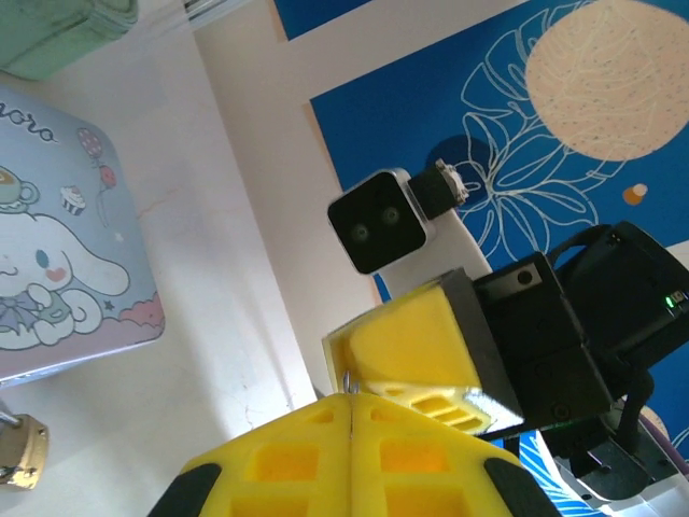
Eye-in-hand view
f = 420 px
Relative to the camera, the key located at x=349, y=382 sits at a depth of 12 cm.
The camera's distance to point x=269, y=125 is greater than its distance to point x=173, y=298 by 34 cm.
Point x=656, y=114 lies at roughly 62 cm from the camera.
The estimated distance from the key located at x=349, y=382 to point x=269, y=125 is 67 cm.
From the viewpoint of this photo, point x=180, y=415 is 33 cm away.
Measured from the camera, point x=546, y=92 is 65 cm away.
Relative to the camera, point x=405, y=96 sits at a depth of 68 cm.
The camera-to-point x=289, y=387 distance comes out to 53 cm.
